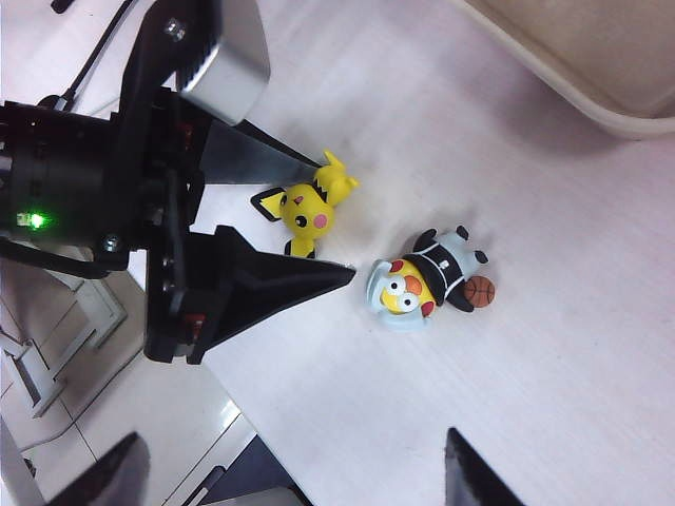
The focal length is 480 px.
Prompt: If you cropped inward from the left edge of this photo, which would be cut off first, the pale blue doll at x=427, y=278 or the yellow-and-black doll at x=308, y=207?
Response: The yellow-and-black doll

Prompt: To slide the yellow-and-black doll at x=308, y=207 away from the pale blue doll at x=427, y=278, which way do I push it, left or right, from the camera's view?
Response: Left

